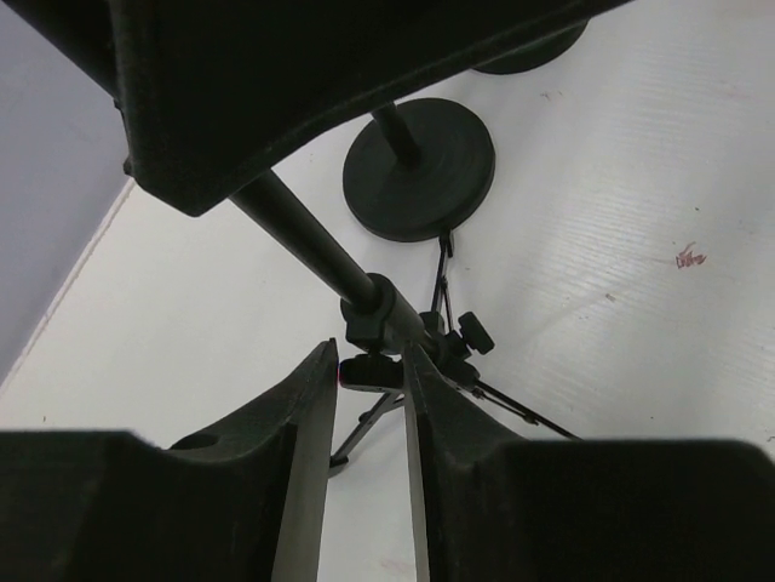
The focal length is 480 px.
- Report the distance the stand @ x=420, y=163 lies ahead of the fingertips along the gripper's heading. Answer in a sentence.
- Moving straight along its axis, the tool tip reaches the level of the stand @ x=420, y=163 after 21.1 centimetres.
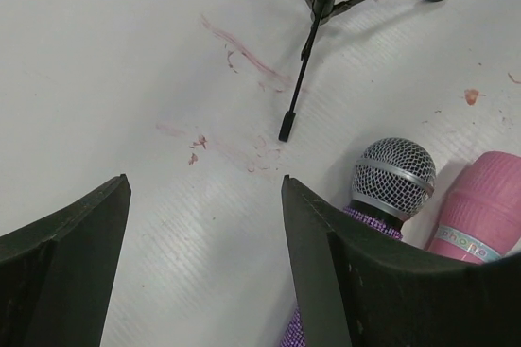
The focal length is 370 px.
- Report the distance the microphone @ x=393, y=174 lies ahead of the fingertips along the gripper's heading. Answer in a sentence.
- Moving straight along its axis, the tool tip reaches the level of the microphone @ x=393, y=174 after 5.1 centimetres.
